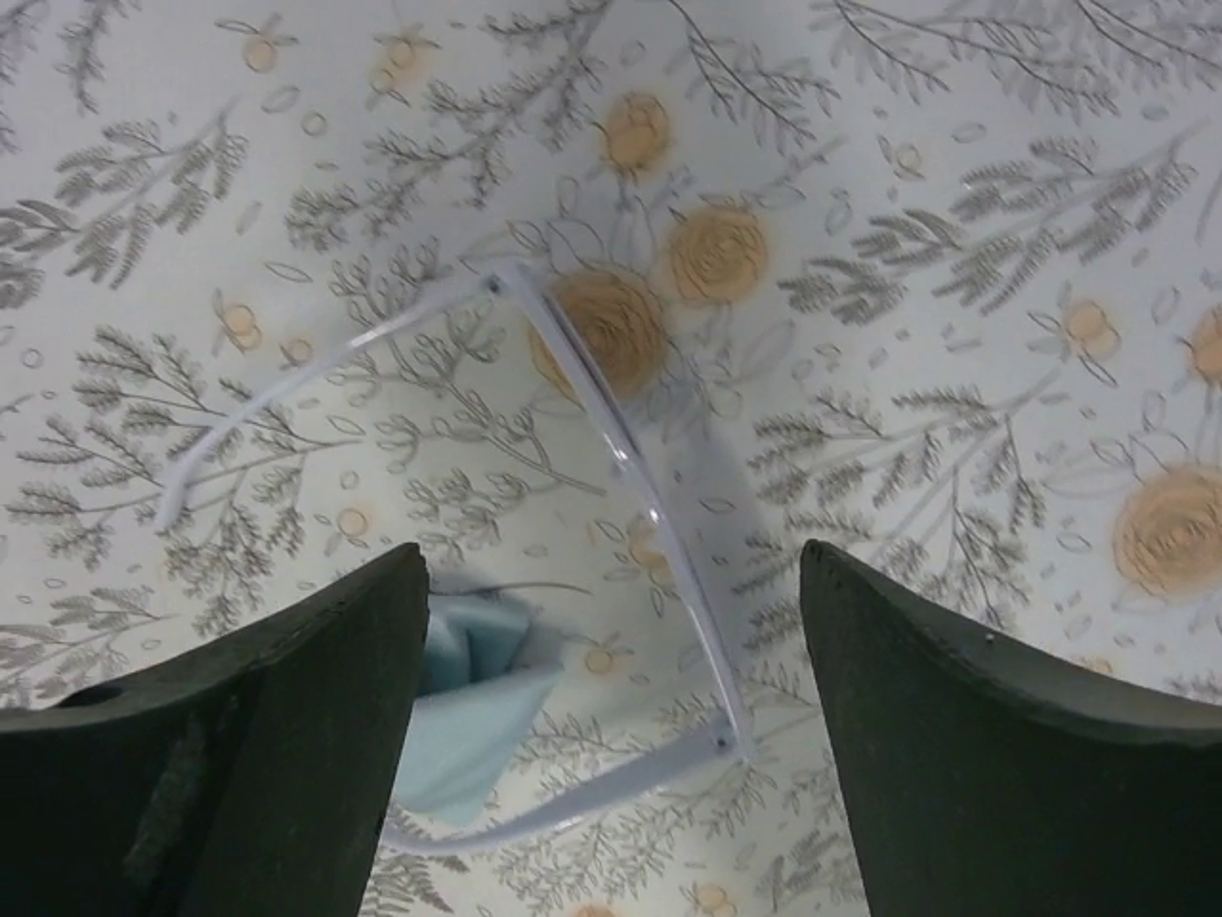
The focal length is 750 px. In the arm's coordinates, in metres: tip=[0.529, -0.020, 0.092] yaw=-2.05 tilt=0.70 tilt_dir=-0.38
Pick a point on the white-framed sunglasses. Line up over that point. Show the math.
White-framed sunglasses: pixel (663, 522)
Spot straight below the gripper: (634, 486)
Gap right in the image ~ 0.010 m
Gap up in the image ~ -0.012 m
Image right, in the arm's axes = (cos(yaw), sin(yaw)) = (cos(-2.05), sin(-2.05)) = (-0.461, -0.887)
Image up, in the arm's axes = (-sin(yaw), cos(yaw)) = (0.887, -0.461)
Move = gap right * image right + gap up * image up = 0.010 * (-0.461, -0.887) + (-0.012) * (0.887, -0.461) = (-0.015, -0.003) m
Target = tip + move = (0.529, -0.020) + (-0.015, -0.003) = (0.514, -0.023) m
Distance to move = sqrt((-0.015)**2 + (-0.003)**2) = 0.015 m
Lined up before the move (within 0.02 m)? 0.015 < 0.02, so yes
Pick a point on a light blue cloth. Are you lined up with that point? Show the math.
Light blue cloth: pixel (468, 717)
Spot straight below the gripper: (634, 486)
Gap right in the image ~ -0.051 m
Gap up in the image ~ -0.071 m
Image right, in the arm's axes = (cos(yaw), sin(yaw)) = (cos(-2.05), sin(-2.05)) = (-0.461, -0.887)
Image up, in the arm's axes = (-sin(yaw), cos(yaw)) = (0.887, -0.461)
Move = gap right * image right + gap up * image up = -0.051 * (-0.461, -0.887) + (-0.071) * (0.887, -0.461) = (-0.039, 0.078) m
Target = tip + move = (0.529, -0.020) + (-0.039, 0.078) = (0.490, 0.058) m
Distance to move = sqrt((-0.039)**2 + 0.078**2) = 0.087 m
Lined up (within 0.02 m)? 0.087 >= 0.02, so no
